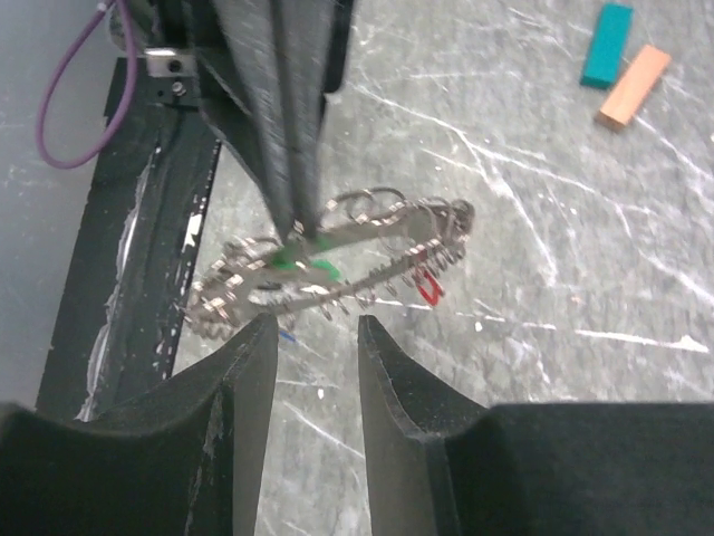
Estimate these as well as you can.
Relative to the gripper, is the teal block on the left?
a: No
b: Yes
a
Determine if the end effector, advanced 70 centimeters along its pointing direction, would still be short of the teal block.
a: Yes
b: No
b
